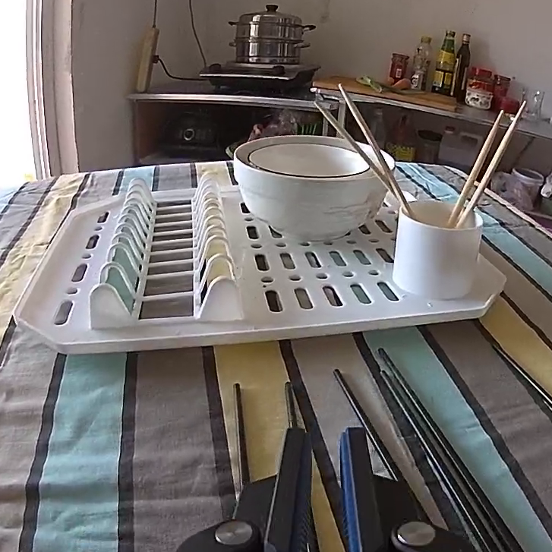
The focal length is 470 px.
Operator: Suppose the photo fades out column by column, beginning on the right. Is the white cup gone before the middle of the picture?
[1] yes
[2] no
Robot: [1]
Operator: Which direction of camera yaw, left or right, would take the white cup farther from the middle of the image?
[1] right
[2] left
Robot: [2]
